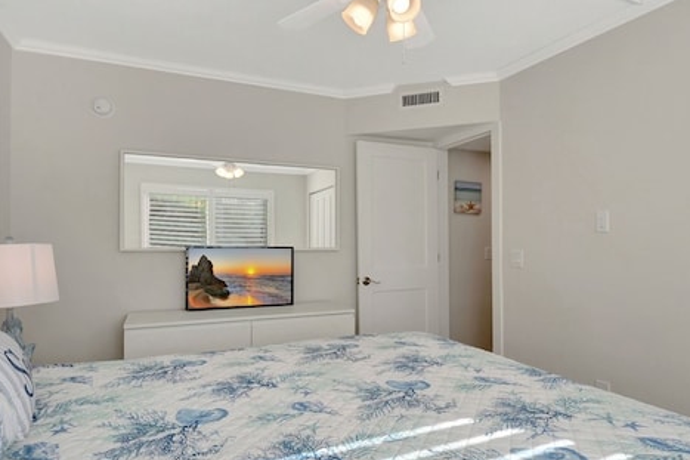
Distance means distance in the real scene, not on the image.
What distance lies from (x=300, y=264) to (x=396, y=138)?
132 cm

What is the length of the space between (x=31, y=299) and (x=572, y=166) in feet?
9.61

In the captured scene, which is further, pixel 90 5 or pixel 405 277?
pixel 405 277

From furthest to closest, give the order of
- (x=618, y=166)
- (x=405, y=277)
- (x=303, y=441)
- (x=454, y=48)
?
1. (x=405, y=277)
2. (x=454, y=48)
3. (x=618, y=166)
4. (x=303, y=441)

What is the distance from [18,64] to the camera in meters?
3.05

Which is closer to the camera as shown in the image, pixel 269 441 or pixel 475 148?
pixel 269 441

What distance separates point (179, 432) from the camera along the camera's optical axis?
4.03 ft

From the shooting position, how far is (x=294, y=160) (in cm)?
367

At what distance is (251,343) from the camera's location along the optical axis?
3.11 metres

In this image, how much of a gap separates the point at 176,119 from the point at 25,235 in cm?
118

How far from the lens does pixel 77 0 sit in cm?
254

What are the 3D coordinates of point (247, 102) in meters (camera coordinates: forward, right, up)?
(3.55, -0.71, 0.94)

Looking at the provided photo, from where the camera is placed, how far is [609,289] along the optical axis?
8.07ft

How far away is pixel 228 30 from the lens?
2.79m

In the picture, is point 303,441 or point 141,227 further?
point 141,227

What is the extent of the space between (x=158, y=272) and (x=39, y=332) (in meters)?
0.75

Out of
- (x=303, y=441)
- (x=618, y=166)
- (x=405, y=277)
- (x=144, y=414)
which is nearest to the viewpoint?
(x=303, y=441)

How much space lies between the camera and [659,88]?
2.21 m

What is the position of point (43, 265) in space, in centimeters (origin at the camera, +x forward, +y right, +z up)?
(231, -140, -17)

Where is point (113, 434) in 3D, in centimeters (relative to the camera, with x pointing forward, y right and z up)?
(122, -59, -52)

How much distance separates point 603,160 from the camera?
2512 mm

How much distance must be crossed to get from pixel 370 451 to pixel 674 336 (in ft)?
6.19

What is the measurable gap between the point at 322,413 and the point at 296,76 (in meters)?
2.74
